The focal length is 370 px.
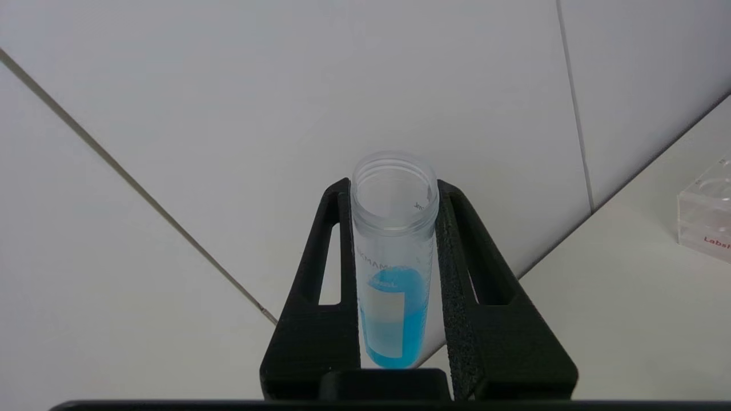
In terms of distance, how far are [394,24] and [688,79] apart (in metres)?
0.434

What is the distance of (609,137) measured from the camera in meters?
0.457

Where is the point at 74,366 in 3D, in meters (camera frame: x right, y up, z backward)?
(-0.217, -0.123, -0.275)

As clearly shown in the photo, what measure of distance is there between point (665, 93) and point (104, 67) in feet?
1.971

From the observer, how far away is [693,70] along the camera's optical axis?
0.472 metres

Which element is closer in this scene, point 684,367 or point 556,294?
point 684,367

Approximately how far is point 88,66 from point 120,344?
0.669ft

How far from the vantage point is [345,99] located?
30.5 centimetres

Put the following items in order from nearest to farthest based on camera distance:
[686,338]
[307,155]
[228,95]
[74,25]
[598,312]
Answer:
[74,25] < [228,95] < [307,155] < [686,338] < [598,312]

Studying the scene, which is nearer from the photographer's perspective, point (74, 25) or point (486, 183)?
point (74, 25)

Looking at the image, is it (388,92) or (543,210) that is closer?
(388,92)

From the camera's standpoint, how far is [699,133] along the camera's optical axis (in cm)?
49.7

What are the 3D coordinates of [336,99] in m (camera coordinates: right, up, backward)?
(-0.021, 0.084, -0.301)

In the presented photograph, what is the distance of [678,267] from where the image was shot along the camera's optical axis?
39.1 cm

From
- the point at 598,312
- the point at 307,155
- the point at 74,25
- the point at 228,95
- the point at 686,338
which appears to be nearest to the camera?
the point at 74,25

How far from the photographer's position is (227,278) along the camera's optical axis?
1.001ft

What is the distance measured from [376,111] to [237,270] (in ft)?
0.587

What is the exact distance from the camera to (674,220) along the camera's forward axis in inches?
16.66

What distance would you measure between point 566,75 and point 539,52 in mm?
49

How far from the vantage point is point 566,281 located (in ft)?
1.476

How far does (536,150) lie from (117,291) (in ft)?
1.372

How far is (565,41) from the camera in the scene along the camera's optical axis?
37.6 cm

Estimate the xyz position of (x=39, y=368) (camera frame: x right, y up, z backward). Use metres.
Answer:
(-0.234, -0.120, -0.265)
